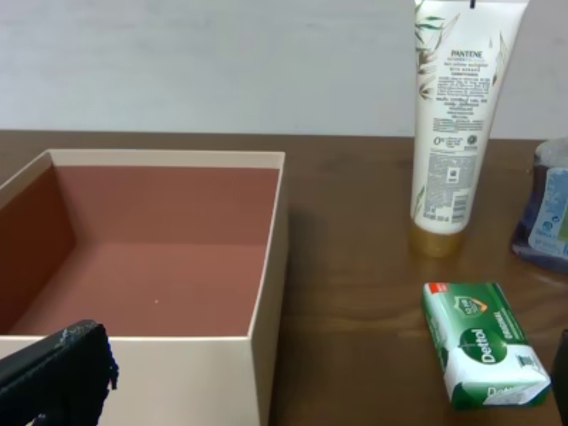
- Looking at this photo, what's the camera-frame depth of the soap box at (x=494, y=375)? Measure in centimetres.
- 26.2 cm.
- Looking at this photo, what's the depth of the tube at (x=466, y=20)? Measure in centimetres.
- 31.5 cm.
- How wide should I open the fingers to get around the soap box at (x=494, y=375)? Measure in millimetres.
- 55 mm.
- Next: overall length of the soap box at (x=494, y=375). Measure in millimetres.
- 83 mm.
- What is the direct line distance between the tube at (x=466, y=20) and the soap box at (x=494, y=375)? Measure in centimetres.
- 22.9 cm.
